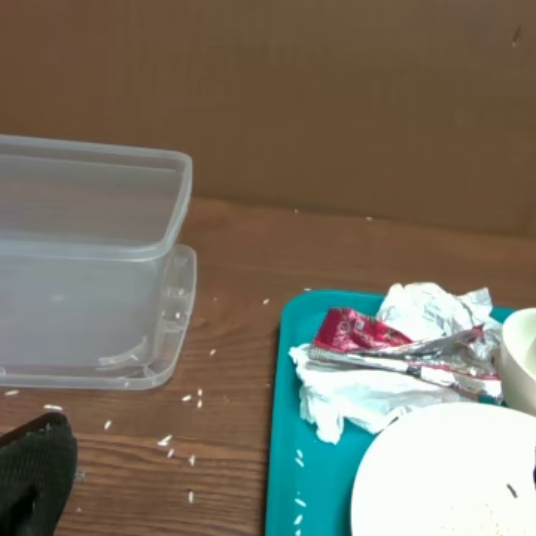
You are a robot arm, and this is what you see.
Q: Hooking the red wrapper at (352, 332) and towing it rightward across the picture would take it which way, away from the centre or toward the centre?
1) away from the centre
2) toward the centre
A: 1) away from the centre
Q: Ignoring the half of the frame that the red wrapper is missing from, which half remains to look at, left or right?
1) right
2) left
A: 1) right
